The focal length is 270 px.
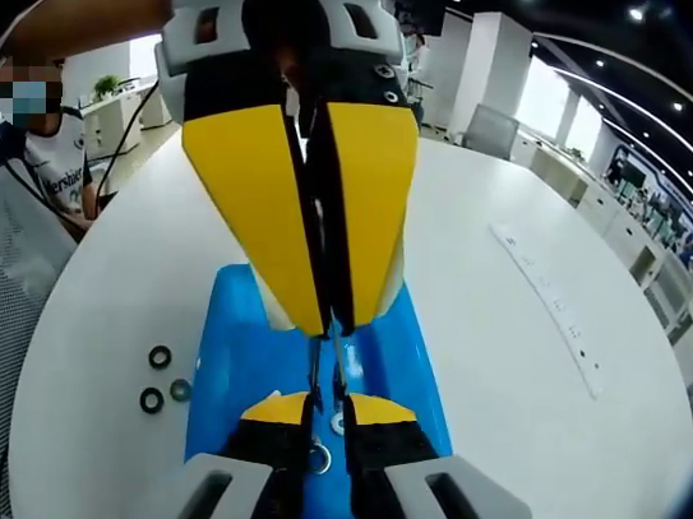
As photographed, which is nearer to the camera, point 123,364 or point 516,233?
point 123,364

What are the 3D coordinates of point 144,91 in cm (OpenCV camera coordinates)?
(-260.9, -230.5, 229.3)

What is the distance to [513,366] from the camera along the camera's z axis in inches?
7.76

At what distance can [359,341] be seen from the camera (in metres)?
0.193

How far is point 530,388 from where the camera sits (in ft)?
0.592

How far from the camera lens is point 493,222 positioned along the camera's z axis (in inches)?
15.57

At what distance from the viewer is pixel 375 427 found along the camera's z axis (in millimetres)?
73

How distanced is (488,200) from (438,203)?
0.144 metres

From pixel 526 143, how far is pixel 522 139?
0.236ft

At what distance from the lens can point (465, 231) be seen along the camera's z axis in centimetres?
35.2

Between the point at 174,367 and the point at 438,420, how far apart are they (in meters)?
0.170

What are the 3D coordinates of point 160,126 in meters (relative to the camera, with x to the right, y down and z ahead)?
(-2.645, -1.979, 2.873)

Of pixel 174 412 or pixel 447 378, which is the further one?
pixel 447 378

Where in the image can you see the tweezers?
(314, 360)

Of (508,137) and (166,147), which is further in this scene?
(508,137)

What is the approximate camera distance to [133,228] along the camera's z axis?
24.5 cm

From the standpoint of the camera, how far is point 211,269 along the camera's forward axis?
22.4 centimetres

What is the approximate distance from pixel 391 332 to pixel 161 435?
168 mm
